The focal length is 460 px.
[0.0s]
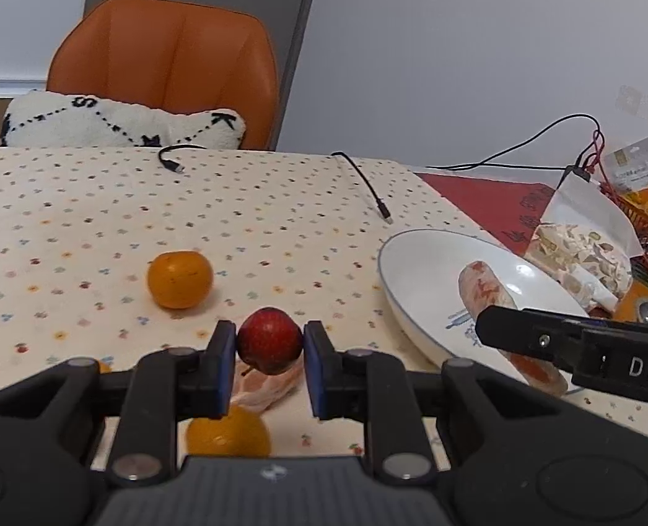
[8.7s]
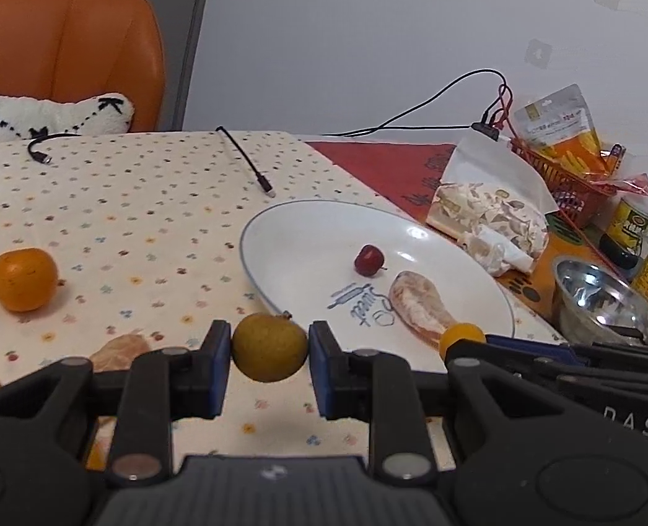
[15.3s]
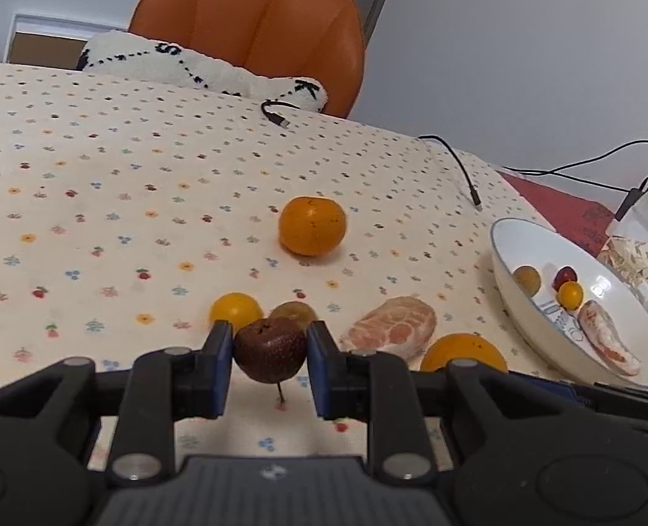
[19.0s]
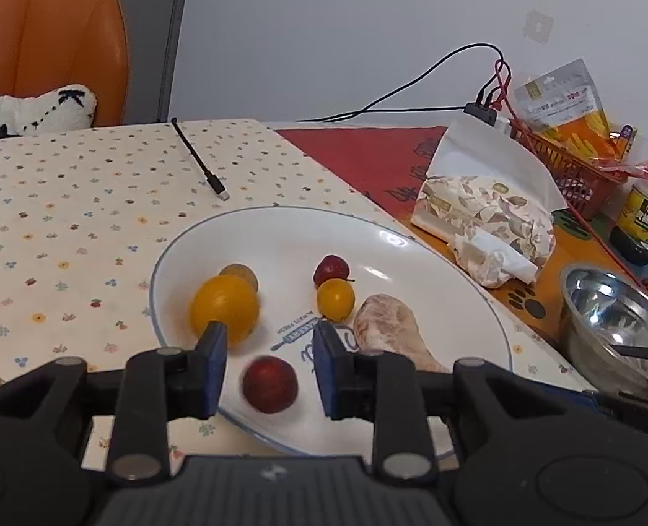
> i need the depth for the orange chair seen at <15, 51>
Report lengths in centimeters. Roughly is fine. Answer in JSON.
{"answer_cm": 65}
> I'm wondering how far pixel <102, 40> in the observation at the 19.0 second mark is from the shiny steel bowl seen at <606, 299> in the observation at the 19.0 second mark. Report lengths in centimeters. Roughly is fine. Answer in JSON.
{"answer_cm": 82}
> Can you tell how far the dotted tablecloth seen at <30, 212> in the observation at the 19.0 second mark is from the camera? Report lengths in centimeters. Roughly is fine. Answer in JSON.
{"answer_cm": 30}
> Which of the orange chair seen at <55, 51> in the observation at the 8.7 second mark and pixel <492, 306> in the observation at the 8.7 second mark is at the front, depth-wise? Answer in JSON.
{"answer": "pixel <492, 306> in the observation at the 8.7 second mark"}
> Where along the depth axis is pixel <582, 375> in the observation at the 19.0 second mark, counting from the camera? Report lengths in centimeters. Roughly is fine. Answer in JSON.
{"answer_cm": 30}
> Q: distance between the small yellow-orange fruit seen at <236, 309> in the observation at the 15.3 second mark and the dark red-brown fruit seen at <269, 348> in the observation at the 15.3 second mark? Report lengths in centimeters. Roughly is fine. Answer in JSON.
{"answer_cm": 7}
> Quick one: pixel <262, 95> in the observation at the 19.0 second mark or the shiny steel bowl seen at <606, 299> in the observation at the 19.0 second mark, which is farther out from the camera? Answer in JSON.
{"answer": "pixel <262, 95> in the observation at the 19.0 second mark"}
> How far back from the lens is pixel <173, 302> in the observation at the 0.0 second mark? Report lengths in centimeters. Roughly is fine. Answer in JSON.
{"answer_cm": 28}
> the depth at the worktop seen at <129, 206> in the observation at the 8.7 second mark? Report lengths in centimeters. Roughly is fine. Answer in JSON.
{"answer_cm": 37}
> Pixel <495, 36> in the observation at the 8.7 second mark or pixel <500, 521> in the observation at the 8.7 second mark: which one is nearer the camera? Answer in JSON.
{"answer": "pixel <500, 521> in the observation at the 8.7 second mark"}
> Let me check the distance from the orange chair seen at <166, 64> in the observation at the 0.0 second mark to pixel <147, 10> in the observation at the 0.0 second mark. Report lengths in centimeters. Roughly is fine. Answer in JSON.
{"answer_cm": 13}
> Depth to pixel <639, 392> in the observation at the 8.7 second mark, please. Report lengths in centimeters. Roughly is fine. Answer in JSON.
{"answer_cm": 12}
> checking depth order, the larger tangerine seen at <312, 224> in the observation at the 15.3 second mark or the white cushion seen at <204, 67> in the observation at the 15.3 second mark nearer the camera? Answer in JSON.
{"answer": "larger tangerine"}
